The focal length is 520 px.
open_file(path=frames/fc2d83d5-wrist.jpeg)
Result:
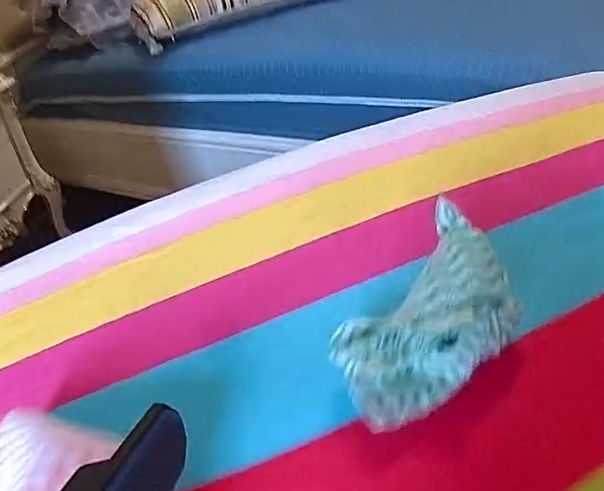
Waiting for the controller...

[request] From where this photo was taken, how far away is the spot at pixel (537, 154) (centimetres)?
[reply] 30.0 cm
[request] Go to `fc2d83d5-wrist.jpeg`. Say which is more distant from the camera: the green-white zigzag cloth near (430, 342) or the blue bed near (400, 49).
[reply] the blue bed
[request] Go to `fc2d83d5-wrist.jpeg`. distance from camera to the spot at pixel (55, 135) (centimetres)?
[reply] 152.4 cm
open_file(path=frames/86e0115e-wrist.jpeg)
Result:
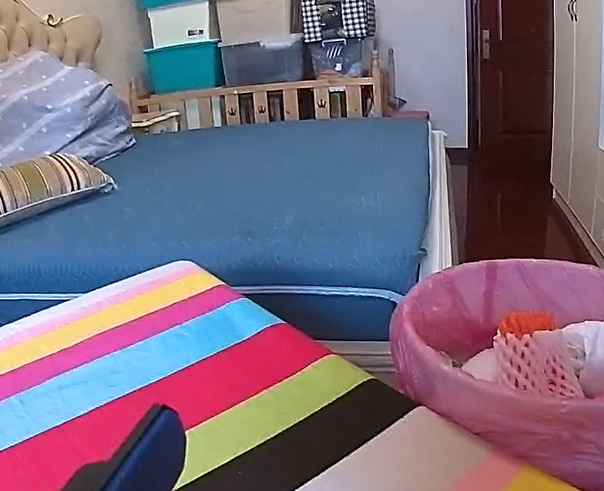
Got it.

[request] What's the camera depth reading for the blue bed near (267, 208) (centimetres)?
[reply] 116.8 cm
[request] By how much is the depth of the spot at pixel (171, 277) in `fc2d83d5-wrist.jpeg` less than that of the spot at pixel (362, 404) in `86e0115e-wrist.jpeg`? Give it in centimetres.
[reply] 5.6 cm
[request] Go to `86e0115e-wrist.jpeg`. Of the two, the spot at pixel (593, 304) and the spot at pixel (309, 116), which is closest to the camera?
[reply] the spot at pixel (593, 304)
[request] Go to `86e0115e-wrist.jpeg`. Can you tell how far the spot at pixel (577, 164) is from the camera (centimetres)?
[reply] 220.4 cm
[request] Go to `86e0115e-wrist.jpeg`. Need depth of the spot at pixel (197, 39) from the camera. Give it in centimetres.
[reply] 335.7 cm
